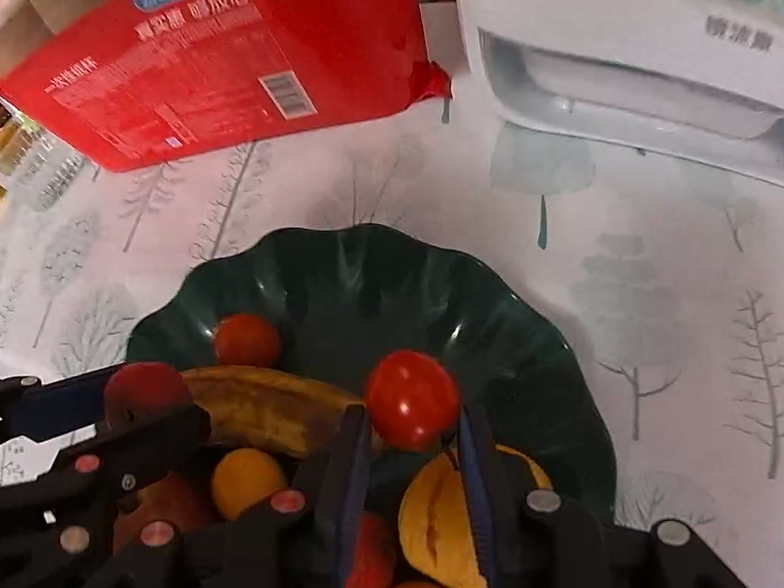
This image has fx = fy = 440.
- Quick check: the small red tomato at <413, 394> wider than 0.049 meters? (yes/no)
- no
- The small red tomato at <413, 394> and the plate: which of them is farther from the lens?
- Looks like the plate.
